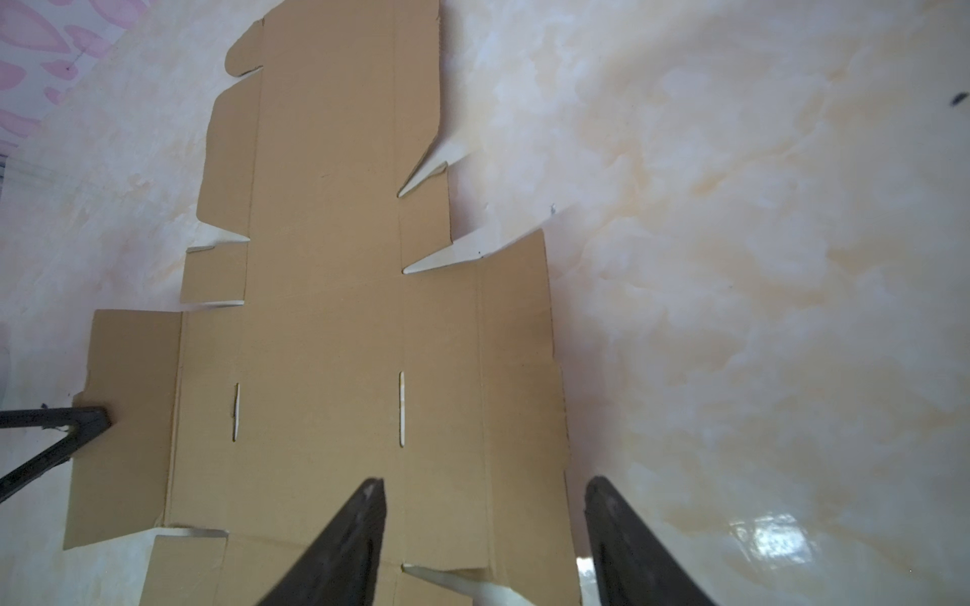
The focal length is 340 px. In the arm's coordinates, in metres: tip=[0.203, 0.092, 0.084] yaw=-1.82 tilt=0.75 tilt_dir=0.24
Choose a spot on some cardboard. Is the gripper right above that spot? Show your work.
Cardboard: at (325, 127)
Where the gripper would land: (540, 445)
Gap right in the picture ≈ -0.159 m
Gap up in the picture ≈ 0.204 m
Picture right, in the arm's axes = (cos(yaw), sin(yaw)) = (cos(-1.82), sin(-1.82)) = (-0.247, -0.969)
Picture up, in the arm's axes = (-sin(yaw), cos(yaw)) = (0.969, -0.247)
Move = gap right · picture right + gap up · picture up = -0.159 · (-0.247, -0.969) + 0.204 · (0.969, -0.247) = (0.237, 0.104) m
New position = tip + move = (0.203, 0.092) + (0.237, 0.104) = (0.440, 0.196) m
Length of the move = √(0.237² + 0.104²) = 0.259 m
Lined up (within 0.02 m)? 0.259 ≥ 0.02, so no
